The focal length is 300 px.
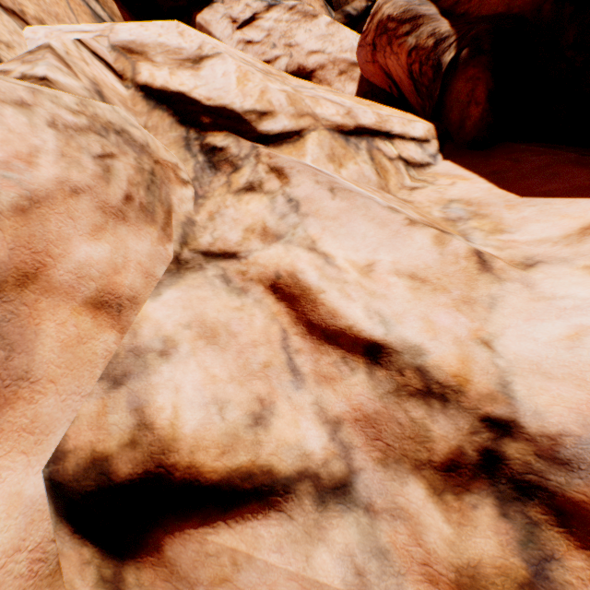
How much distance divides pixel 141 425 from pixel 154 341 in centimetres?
90

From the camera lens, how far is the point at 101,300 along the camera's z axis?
308cm

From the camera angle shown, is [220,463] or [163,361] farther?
[163,361]

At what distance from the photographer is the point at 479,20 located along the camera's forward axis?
20.9ft

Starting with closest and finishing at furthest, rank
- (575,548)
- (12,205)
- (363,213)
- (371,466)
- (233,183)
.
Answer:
1. (575,548)
2. (371,466)
3. (12,205)
4. (363,213)
5. (233,183)

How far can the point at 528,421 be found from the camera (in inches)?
83.7

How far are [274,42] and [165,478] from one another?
14353mm

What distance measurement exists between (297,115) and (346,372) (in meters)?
5.60

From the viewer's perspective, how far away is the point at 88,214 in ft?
10.7

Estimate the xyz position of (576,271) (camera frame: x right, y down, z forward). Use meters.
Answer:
(2.60, -0.22, 2.73)

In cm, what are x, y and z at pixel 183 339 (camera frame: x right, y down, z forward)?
(-119, 48, 316)

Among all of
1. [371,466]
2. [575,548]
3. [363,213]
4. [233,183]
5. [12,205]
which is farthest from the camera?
[233,183]

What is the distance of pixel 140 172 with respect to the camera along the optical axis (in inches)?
164

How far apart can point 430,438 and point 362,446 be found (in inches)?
20.7

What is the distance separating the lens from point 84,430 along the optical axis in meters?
2.47

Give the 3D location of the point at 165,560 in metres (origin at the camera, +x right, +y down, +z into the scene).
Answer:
(-0.89, 1.83, 2.04)

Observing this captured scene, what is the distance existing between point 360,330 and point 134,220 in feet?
10.3

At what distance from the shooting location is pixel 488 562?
1.76 metres

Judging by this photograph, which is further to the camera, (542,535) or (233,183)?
(233,183)

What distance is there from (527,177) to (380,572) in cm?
525

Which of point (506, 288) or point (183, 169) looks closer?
point (506, 288)

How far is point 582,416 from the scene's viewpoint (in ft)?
6.51

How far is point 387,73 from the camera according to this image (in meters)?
9.06
